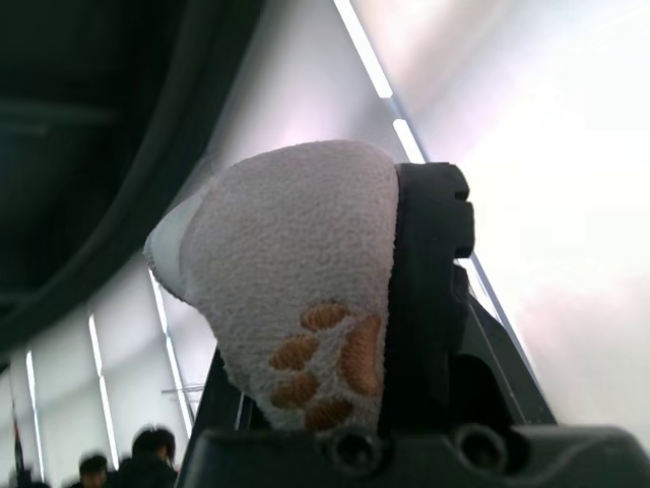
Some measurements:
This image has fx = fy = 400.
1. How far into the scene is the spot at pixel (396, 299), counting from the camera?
0.064 m.
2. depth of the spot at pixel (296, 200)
0.064 m.
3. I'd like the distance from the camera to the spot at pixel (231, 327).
0.061 m.
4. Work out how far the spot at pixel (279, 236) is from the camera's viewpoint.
0.062 m.
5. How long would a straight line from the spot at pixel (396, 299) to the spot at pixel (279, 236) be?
0.021 m.
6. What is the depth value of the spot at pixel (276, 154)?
0.074 m.
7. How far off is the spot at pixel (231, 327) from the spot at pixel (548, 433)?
0.048 m.
